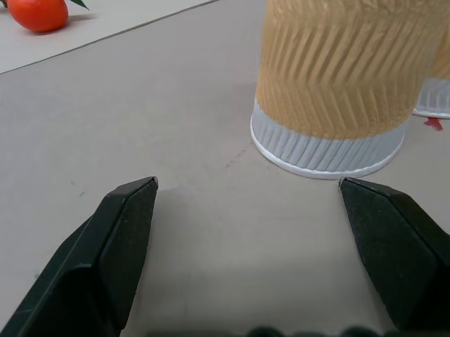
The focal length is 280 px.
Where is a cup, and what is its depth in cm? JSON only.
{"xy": [344, 68], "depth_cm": 8.6}
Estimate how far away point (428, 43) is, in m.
0.09
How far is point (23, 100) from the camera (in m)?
0.17
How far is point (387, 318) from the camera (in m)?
0.07
